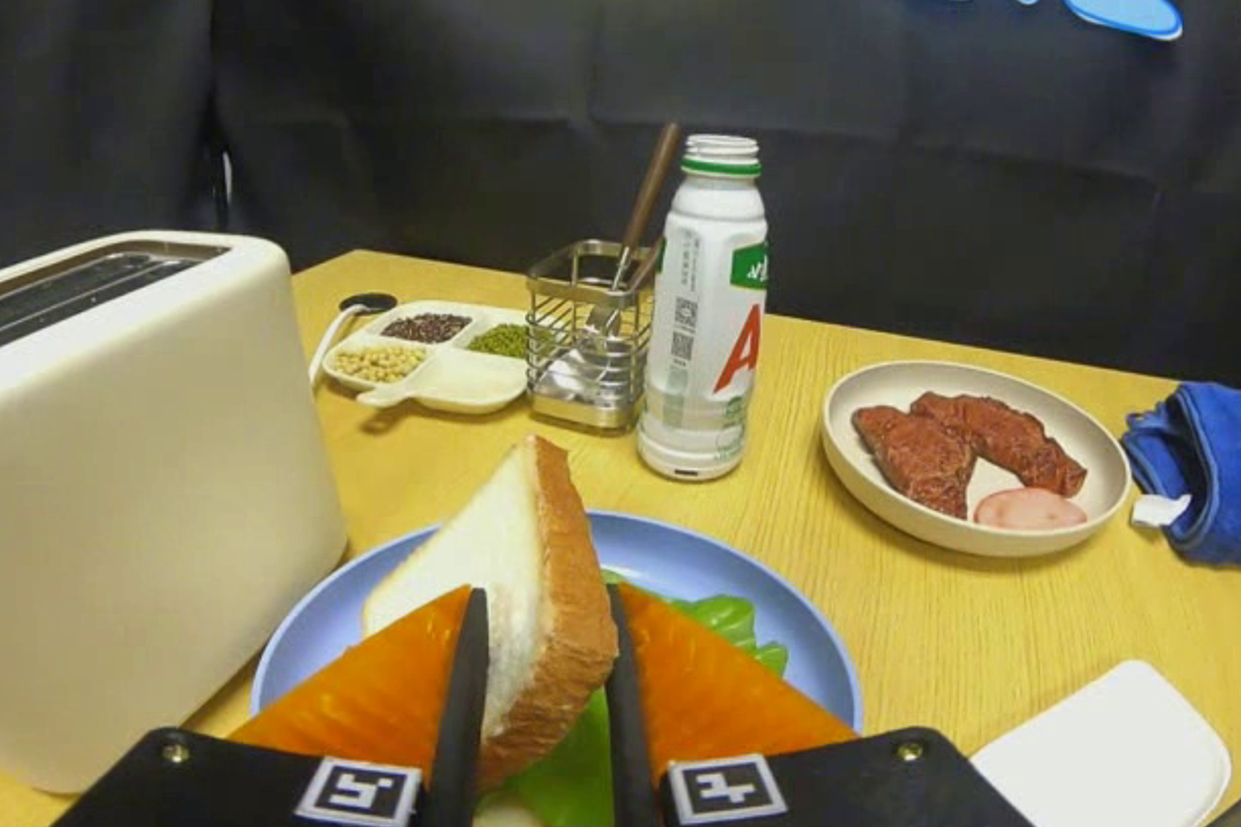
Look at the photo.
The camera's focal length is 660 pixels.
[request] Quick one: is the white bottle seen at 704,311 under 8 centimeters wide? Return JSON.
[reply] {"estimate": true}
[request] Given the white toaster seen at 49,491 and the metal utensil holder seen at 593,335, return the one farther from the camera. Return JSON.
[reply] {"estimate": "metal utensil holder"}
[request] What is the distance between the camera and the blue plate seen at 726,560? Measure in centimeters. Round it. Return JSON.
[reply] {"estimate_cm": 25}
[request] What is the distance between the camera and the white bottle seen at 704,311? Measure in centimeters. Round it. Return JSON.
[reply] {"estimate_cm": 32}
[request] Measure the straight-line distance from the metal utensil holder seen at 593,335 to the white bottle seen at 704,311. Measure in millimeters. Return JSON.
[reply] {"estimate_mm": 104}
